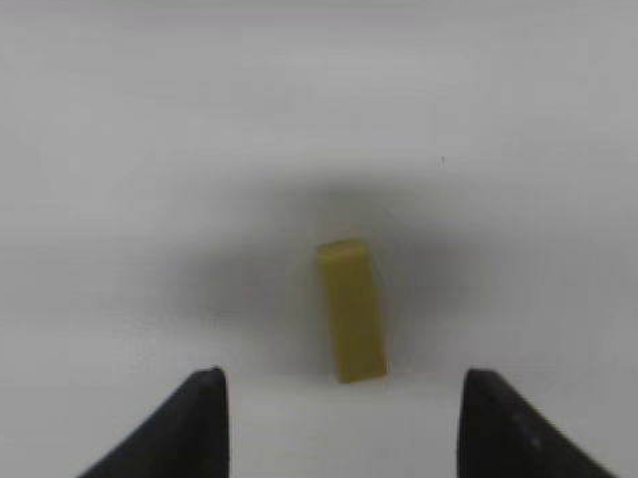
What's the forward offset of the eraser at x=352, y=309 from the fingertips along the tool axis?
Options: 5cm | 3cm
5cm
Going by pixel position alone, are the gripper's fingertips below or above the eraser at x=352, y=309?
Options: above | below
below
